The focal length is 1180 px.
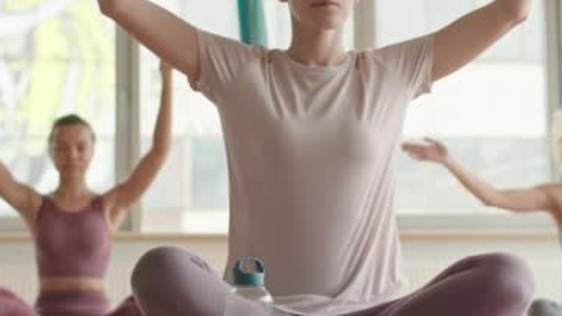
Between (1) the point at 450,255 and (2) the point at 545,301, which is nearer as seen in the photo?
(2) the point at 545,301

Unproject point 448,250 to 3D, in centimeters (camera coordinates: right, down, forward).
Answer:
(89, 49, 625)

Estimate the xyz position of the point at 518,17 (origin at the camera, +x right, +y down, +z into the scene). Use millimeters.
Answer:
(448, -265, 2221)

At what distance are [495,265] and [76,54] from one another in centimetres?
459

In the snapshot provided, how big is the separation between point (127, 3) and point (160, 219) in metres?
4.24

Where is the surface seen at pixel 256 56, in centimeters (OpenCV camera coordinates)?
(-5, -19, 227)

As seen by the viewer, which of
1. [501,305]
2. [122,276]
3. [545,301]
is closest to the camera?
[501,305]

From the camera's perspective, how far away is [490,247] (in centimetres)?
627

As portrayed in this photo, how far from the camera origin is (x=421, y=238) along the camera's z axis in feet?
20.4

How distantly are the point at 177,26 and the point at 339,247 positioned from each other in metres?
0.51

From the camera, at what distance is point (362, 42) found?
648 centimetres

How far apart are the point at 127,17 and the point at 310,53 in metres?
0.37

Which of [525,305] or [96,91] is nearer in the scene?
[525,305]

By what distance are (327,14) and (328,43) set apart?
0.10m

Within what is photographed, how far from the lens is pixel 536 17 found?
6626 millimetres

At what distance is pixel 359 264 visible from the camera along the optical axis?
212cm

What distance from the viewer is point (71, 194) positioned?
436 centimetres

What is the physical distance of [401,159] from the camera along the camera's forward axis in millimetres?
6480

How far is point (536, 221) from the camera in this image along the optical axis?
6.48m

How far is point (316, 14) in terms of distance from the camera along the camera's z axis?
2206mm

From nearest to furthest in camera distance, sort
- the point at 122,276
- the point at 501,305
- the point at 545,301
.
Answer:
the point at 501,305, the point at 545,301, the point at 122,276

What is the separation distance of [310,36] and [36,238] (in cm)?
231

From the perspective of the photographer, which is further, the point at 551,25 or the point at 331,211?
the point at 551,25
